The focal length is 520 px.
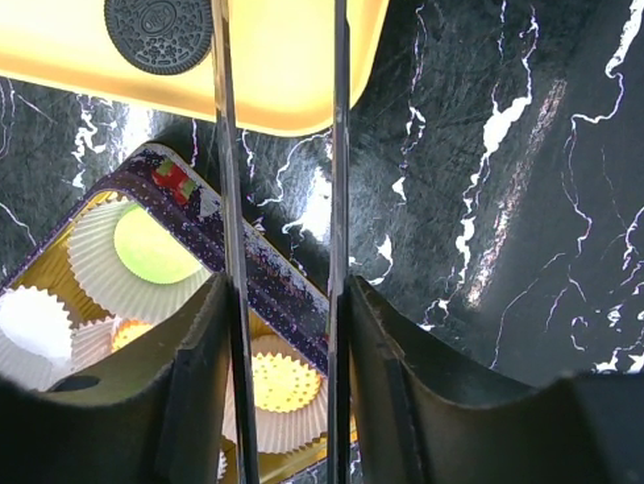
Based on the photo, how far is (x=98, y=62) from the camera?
0.221 m

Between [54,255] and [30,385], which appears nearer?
[54,255]

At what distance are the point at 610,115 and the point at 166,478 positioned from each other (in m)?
0.235

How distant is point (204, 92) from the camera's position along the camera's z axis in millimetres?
225

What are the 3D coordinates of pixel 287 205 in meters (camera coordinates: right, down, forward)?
(-0.017, -0.018, 0.255)

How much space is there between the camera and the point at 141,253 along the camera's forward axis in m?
0.254

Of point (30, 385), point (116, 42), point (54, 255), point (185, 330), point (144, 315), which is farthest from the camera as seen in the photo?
point (30, 385)

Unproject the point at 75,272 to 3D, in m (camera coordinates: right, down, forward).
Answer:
(-0.117, 0.014, 0.239)

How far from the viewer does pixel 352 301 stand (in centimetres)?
12.3

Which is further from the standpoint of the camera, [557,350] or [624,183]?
[557,350]

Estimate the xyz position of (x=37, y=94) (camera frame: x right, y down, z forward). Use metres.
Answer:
(-0.135, -0.070, 0.233)

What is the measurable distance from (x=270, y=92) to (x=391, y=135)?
5.8 cm

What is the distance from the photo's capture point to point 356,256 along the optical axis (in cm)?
26.7

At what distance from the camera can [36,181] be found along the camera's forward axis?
0.834 feet

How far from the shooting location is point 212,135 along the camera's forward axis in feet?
0.785

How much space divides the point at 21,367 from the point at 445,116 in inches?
10.49

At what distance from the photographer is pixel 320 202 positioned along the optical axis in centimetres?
25.4

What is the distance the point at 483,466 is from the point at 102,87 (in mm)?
222

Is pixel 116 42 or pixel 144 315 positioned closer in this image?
pixel 116 42

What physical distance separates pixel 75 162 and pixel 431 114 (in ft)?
0.569

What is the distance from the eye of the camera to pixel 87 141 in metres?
0.243

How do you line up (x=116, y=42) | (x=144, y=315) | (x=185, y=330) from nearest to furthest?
(x=185, y=330) < (x=116, y=42) < (x=144, y=315)

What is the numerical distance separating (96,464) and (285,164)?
203mm
